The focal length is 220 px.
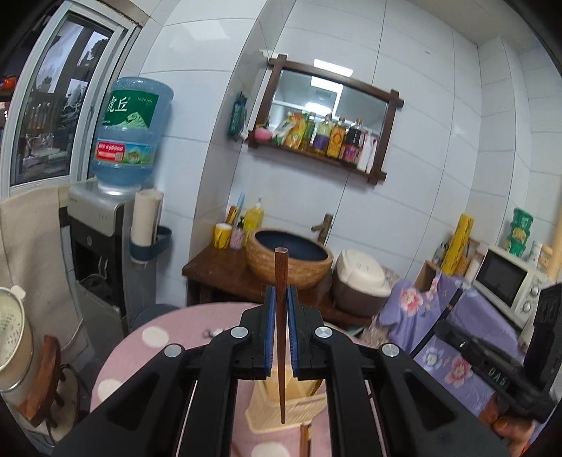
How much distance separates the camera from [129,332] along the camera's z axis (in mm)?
678

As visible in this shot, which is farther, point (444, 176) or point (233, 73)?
point (444, 176)

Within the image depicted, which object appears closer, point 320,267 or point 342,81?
point 320,267

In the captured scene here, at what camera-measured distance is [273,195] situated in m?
1.135

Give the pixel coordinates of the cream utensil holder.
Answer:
(285, 408)

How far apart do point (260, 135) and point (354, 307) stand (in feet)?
2.874

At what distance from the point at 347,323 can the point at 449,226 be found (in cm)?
98.3

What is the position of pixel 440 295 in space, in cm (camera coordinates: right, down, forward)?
(87.5, 32.8, 91.3)

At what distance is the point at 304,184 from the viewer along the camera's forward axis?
110.9 cm

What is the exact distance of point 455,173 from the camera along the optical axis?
3.261 ft

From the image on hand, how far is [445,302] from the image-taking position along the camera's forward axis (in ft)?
2.813

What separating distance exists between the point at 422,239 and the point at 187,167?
1.321m

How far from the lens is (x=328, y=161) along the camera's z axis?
0.977 m

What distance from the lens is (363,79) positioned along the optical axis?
2.975 ft

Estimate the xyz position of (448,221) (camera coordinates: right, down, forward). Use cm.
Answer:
(107.9, -9.5, 108.4)

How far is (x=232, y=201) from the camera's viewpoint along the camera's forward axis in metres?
1.156

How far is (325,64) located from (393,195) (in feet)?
2.761

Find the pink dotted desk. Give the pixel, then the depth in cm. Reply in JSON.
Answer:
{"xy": [155, 338], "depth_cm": 42.0}

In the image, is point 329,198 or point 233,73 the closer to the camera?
point 233,73
